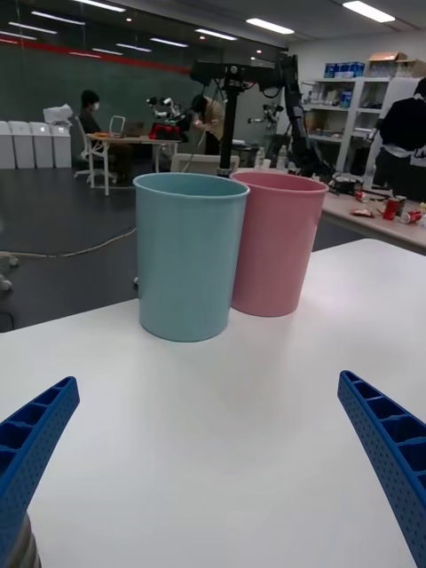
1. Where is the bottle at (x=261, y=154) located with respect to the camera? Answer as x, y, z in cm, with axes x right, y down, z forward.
(38.3, -100.0, 265.5)
